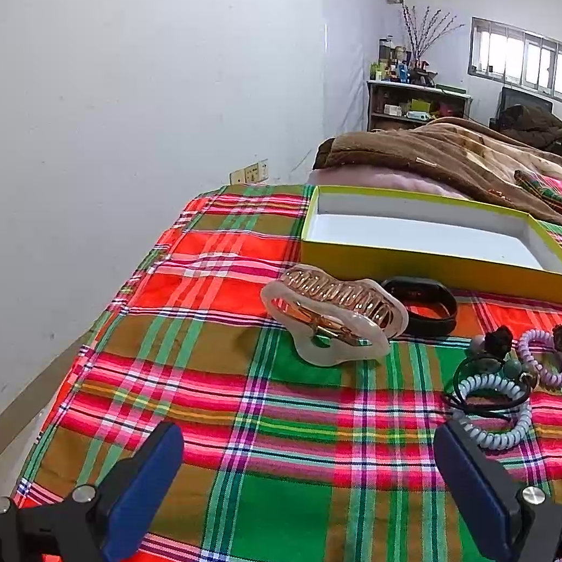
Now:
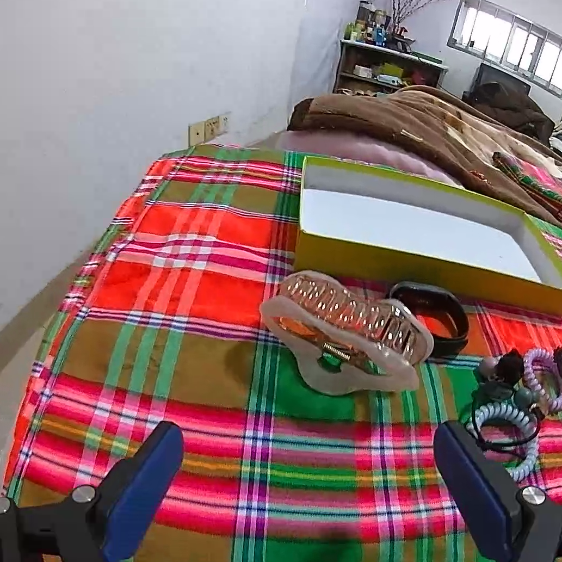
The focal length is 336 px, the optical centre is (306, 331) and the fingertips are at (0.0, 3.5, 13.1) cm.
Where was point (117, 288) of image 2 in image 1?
[154, 293]
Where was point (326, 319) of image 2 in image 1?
[308, 295]
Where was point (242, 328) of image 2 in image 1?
[251, 317]
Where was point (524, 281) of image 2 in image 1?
[518, 268]
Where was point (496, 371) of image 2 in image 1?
[484, 346]
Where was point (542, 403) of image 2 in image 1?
[533, 373]
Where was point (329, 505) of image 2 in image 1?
[308, 452]
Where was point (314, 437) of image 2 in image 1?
[302, 398]
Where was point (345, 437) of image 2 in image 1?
[330, 399]
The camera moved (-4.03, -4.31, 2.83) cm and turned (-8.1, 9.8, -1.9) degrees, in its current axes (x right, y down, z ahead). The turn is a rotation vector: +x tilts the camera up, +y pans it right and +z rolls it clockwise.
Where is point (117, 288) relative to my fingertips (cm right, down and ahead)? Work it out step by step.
In image 1: (154, 293)
Lens distortion: large, but it has little effect on this depth
Corrected for the turn = (154, 293) rotated by (8.1, -9.8, 1.9) degrees = (75, 230)
Shift in y = 230 − 288 = -58 px
Pixels from centre = 230 − 331 = -101 px
Depth = (focal length × move down − pixels from centre × move ahead) / shift = (336 × (-4.31) − (-101) × 2.83) / (-58) = (-1448.16 − (-285.83)) / (-58) = -1162.33 / (-58) = 20.0 cm
Right of the camera ≈ -12.7 cm
Down from the camera ≈ -2.9 cm
Offset = (right, down, depth) − fingertips = (-12.7, -2.9, 20.0) − (0.0, 3.5, 13.1) = (-12.7, -6.4, 6.9) cm
Between the fingers? no
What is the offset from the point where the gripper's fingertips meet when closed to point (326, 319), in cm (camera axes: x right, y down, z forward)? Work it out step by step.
In image 1: (308, 295)
Lens distortion: small
Corrected for the turn = (308, 295) rotated by (8.1, -9.8, 1.9) degrees = (251, 244)
Shift in x = 251 − 326 = -75 px
Pixels from centre = 251 − 306 = -55 px
Depth = (focal length × move right − pixels from centre × move ahead) / shift = (336 × (-4.03) − (-55) × 2.83) / (-75) = (-1354.08 − (-155.65)) / (-75) = -1198.43 / (-75) = 16.0 cm
Right of the camera = (x − centre x) × depth / focal length = (326 − 306) × 16.0 / 336 = 1.0 cm
Down from the camera = (y − centre y) × depth / focal length = (319 − 331) × 16.0 / 336 = -0.6 cm
Offset = (right, down, depth) − fingertips = (1.0, -0.6, 16.0) − (0.0, 3.5, 13.1) = (1.0, -4.1, 2.9) cm
Between the fingers? no
